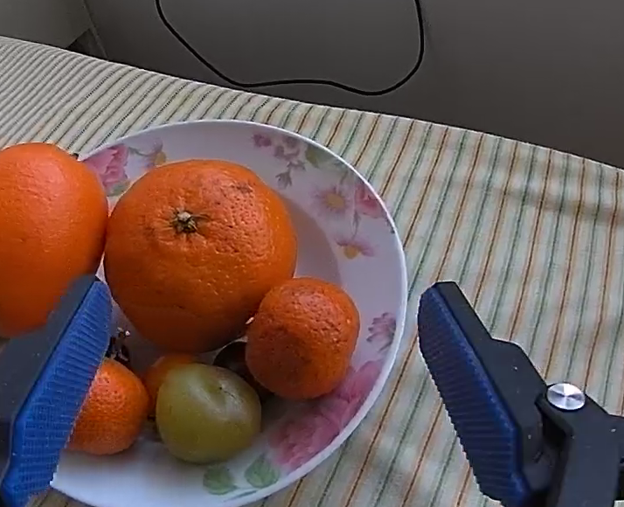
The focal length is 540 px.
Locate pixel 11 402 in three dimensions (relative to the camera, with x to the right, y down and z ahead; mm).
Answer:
(-46, 26, 74)

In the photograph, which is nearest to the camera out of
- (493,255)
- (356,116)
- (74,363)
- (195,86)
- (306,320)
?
(74,363)

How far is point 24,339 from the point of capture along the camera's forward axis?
3.50 inches

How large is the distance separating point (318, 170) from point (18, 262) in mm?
130

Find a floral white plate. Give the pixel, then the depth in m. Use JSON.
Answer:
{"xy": [379, 261], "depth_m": 0.202}

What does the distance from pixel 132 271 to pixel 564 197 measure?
7.80 inches

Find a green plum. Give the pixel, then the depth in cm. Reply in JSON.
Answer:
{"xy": [209, 414], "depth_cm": 15.6}

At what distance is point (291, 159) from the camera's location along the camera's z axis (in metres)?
0.238

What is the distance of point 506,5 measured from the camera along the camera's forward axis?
0.389 m

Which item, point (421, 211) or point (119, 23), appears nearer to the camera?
point (421, 211)

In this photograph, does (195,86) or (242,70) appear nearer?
(195,86)

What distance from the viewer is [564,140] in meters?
0.471

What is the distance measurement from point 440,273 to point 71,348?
0.555 ft

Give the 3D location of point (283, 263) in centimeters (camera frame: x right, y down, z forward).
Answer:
(-1.0, 0.4, 18.9)

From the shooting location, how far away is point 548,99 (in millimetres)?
444

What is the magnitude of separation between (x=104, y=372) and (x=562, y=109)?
444 millimetres

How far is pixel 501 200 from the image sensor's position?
0.249 meters

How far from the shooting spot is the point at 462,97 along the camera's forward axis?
482mm

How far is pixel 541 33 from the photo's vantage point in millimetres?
395
